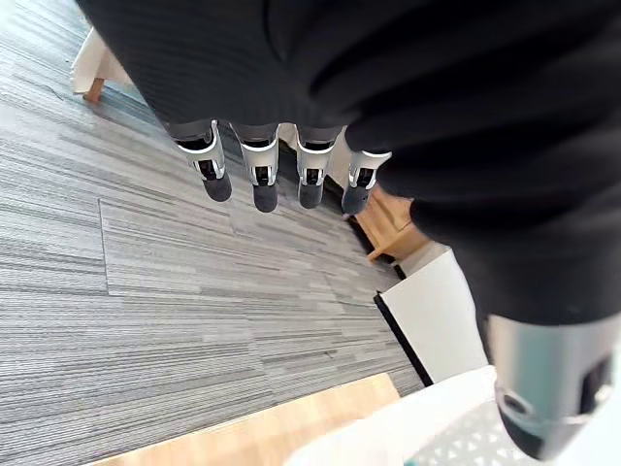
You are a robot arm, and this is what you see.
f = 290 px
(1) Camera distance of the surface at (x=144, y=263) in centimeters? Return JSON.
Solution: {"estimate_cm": 72.1}
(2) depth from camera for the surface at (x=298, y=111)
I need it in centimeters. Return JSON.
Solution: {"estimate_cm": 7.1}
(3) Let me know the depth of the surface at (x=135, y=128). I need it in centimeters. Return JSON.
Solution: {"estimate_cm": 98.3}
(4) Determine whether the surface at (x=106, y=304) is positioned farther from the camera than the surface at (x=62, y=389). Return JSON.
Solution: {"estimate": true}
